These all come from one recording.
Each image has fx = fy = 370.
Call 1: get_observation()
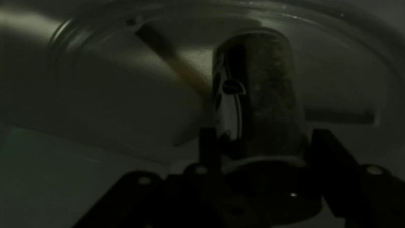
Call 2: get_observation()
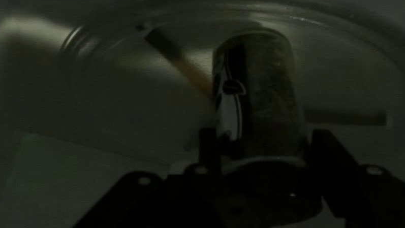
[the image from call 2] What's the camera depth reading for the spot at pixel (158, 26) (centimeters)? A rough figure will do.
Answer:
22 centimeters.
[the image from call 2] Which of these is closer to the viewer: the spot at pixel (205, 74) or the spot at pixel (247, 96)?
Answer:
The spot at pixel (247, 96).
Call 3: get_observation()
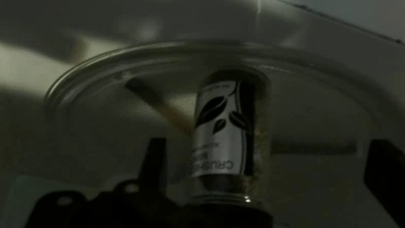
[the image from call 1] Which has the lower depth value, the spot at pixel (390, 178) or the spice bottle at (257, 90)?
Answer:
The spot at pixel (390, 178).
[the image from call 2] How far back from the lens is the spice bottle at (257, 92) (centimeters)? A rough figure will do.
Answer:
17 centimeters.
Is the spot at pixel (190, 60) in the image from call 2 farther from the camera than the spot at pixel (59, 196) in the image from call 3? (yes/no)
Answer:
Yes.
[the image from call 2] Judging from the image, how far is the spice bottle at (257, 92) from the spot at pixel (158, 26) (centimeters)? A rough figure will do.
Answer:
9 centimeters.
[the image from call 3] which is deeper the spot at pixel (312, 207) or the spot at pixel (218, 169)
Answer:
The spot at pixel (312, 207).
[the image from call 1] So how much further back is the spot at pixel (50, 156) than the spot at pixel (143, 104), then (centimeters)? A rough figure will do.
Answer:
11 centimeters.
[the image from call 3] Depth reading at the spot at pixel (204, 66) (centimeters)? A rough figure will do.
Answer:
22 centimeters.
